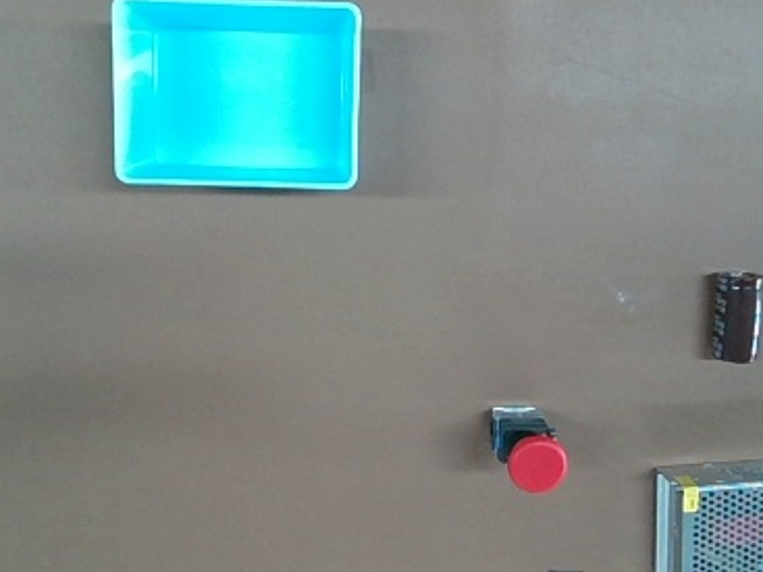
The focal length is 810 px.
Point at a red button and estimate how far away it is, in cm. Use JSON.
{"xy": [535, 462], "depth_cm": 51.6}
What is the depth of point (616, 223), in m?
0.57
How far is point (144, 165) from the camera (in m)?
0.51
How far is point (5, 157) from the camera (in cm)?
54.0
